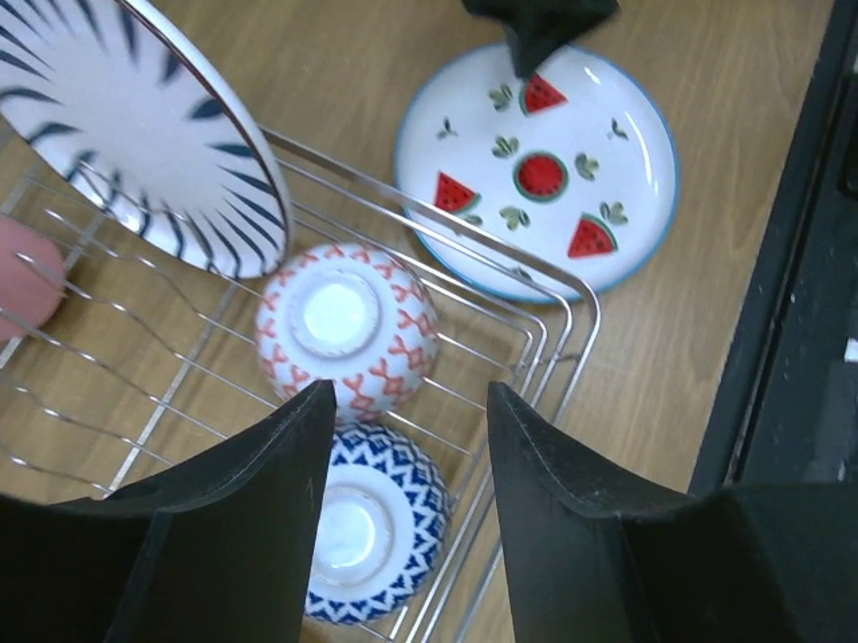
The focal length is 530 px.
Which half of the picture would contain the part of the dish rack @ (141, 374), left or right, after a flip that keeps the left and right edges where they are?
A. right B. left
B.
Which way should I slide the crop box to centre the dish rack @ (141, 374), right or left?
A. left B. right
A.
